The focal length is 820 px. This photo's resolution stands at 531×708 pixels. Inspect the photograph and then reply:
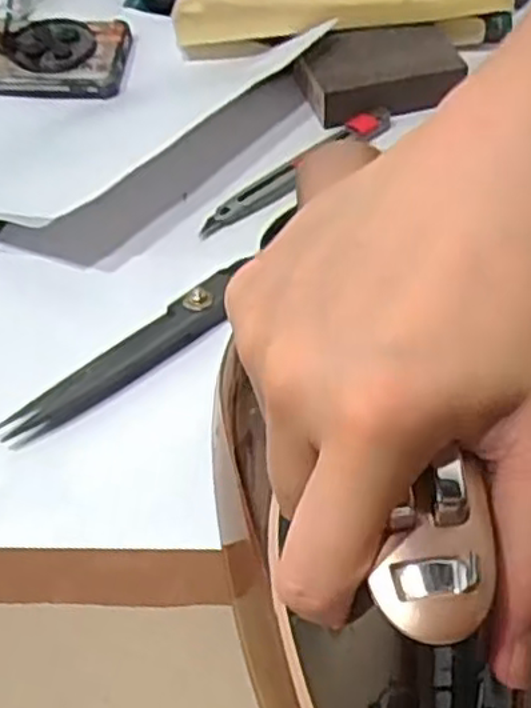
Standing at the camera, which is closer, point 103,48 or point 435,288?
point 435,288

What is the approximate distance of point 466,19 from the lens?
1.949 feet

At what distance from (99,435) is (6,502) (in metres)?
0.050

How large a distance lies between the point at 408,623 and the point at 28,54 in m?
0.547

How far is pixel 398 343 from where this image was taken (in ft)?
0.597

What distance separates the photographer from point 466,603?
0.181 metres

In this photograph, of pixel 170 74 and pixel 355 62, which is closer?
pixel 355 62

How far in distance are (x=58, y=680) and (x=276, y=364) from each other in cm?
19.0

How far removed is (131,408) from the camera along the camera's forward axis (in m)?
0.387

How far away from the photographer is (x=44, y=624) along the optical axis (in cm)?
32.0

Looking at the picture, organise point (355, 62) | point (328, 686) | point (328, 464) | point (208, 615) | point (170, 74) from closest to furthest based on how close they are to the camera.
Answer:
point (328, 464)
point (328, 686)
point (208, 615)
point (355, 62)
point (170, 74)

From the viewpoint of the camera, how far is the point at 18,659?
0.313 metres

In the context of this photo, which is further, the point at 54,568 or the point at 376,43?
the point at 376,43

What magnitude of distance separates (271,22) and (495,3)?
6.17 inches

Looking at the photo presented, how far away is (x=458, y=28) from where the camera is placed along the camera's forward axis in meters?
0.601

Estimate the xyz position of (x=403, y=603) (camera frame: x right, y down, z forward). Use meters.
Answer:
(0.032, 0.058, 0.184)

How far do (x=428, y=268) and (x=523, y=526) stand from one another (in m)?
0.067

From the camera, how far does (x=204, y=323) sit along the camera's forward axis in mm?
421

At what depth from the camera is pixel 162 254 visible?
1.557 feet

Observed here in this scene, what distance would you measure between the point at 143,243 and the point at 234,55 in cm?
21.6

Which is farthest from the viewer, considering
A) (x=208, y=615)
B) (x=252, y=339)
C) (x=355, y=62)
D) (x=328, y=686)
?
(x=355, y=62)

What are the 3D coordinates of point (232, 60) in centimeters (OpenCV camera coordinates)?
(-2.3, -21.4, 62.2)

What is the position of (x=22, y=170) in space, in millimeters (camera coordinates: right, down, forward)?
(-180, -135, 628)
